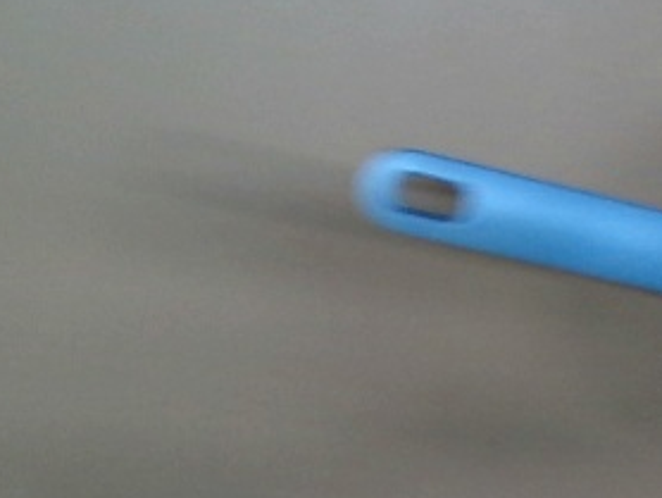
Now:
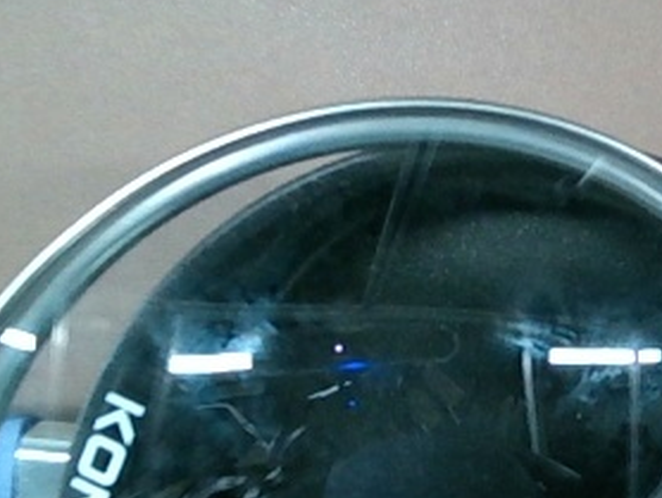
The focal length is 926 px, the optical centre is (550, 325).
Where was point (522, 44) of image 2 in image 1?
out of view
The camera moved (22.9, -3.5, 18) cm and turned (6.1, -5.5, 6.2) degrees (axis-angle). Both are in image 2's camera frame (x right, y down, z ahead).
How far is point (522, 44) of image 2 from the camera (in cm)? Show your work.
Same point in image 1: out of view, so can't triangulate
Estimated depth ≈ 24.3 cm
